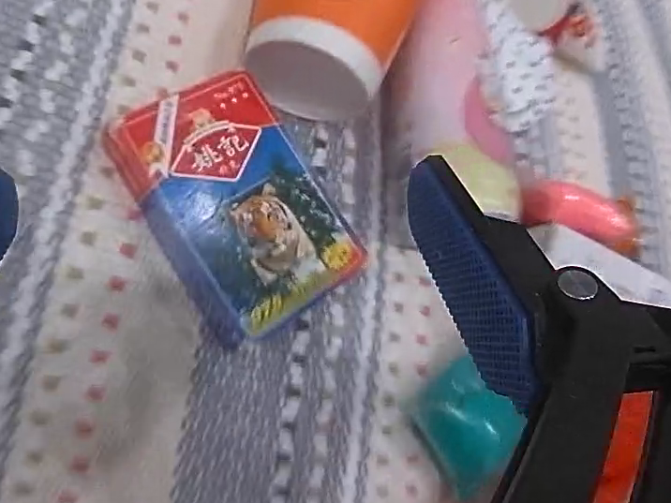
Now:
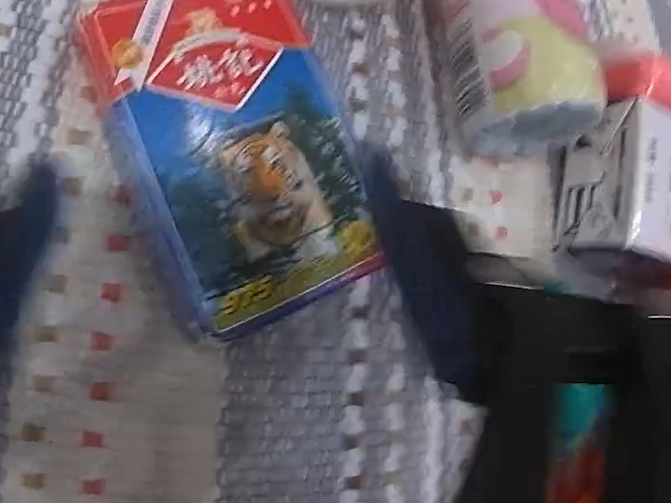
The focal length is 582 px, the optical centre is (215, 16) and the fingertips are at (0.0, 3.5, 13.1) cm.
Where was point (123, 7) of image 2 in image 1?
[143, 115]
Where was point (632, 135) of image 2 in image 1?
[543, 243]
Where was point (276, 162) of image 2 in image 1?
[270, 213]
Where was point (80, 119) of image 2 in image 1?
[98, 190]
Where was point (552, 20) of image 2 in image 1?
[478, 148]
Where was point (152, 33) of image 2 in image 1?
[167, 133]
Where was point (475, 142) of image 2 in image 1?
[408, 237]
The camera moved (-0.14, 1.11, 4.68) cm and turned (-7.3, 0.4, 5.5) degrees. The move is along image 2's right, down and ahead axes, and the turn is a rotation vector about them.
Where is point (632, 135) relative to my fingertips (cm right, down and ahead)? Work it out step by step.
Same point in image 1: (543, 243)
Lens distortion: too large to triangulate
Depth ~ 15.0 cm
Right of the camera ~ 13.5 cm
Down from the camera ~ 3.9 cm
Offset = (right, down, depth) - fingertips = (13.5, 3.9, 15.0) - (0.0, 3.5, 13.1) = (13.5, 0.4, 1.9) cm
Between the fingers? no
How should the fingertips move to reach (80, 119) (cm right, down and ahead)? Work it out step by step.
Same point in image 1: (98, 190)
Lens distortion: small
With the camera's turn undone = (98, 190) rotated by (7.3, -0.4, -5.5) degrees = (111, 122)
Disparity in x = 111 - 80 = 31 px
Pixels from centre = 111 - 215 = -104 px
Depth = (focal length * move right - pixels from centre * move ahead) / disparity = (582 * (-0.14) - (-104) * 4.68) / 31 = (-81.48 - (-486.72)) / 31 = 405.24 / 31 = 13.1 cm
Right of the camera = (x - centre x) * depth / focal length = (80 - 215) * 13.1 / 582 = -3.0 cm
Down from the camera = (y - centre y) * depth / focal length = (119 - 16) * 13.1 / 582 = 2.3 cm
Offset = (right, down, depth) - fingertips = (-3.0, 2.3, 13.1) - (0.0, 3.5, 13.1) = (-3.0, -1.2, 0.0) cm
Between the fingers? maybe
